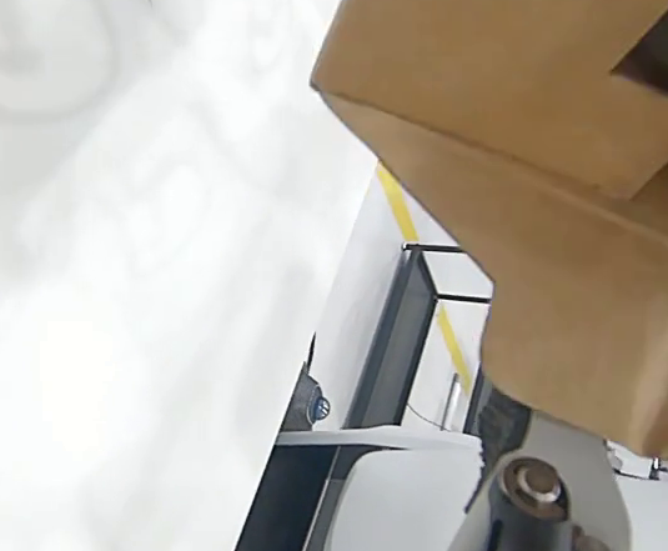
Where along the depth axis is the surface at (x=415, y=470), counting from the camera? 0.601 meters.
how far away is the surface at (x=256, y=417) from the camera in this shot 0.428 meters.
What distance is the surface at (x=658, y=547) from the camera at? 0.459 meters.
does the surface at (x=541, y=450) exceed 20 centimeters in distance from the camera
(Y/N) N.
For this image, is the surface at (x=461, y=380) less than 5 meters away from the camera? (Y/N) Y.
